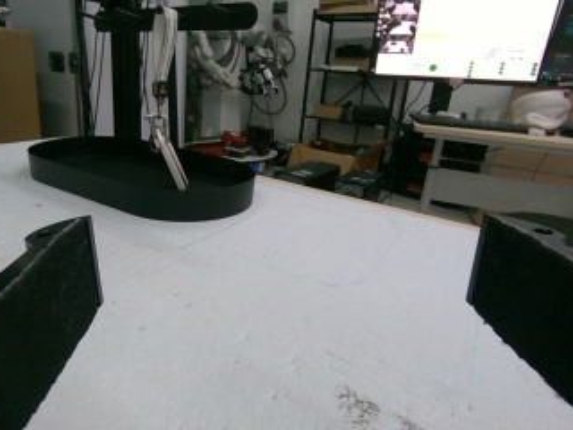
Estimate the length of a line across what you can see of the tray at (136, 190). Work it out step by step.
True span ≈ 25.3 cm
Edge pixels: (29, 155), (252, 201)
Apparent span = √((252 − 29)² + (201 − 155)²) = 228 px
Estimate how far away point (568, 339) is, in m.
0.067
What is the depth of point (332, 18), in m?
2.905
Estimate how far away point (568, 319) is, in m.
0.066
